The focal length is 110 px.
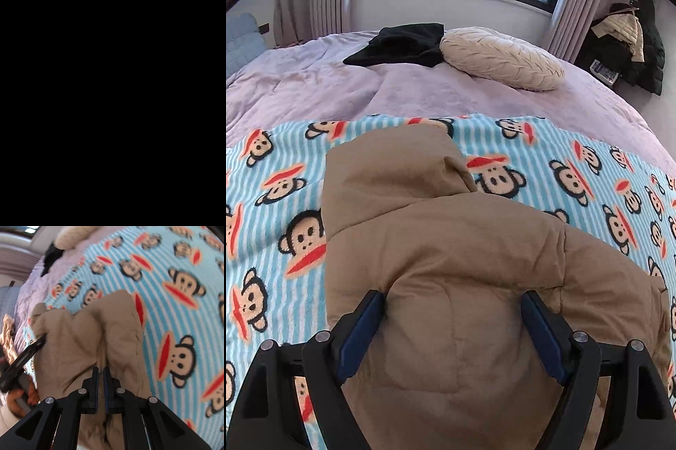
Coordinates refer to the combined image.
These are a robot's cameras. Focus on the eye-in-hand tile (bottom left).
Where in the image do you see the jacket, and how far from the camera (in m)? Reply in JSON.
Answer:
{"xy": [71, 343], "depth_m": 0.136}

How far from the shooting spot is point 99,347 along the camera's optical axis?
0.447ft

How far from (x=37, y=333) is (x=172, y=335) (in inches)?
9.08

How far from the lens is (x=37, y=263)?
106.3 cm

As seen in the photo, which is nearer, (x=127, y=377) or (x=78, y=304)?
(x=127, y=377)

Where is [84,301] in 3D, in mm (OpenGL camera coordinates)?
(-71, 96, -263)

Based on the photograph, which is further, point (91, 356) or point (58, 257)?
point (58, 257)

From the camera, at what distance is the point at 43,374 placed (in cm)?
14.8

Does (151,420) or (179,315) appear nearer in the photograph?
(151,420)

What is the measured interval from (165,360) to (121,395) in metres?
0.111

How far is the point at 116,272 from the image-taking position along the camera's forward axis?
0.707ft

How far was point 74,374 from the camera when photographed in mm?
128

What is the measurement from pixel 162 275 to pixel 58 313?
200 mm

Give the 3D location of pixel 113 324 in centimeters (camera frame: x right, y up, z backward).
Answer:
(0.2, 1.7, -13.3)

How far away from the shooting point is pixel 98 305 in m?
0.142

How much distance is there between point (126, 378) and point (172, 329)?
107mm

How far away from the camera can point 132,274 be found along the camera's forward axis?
0.636 feet

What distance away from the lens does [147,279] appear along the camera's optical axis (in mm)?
175
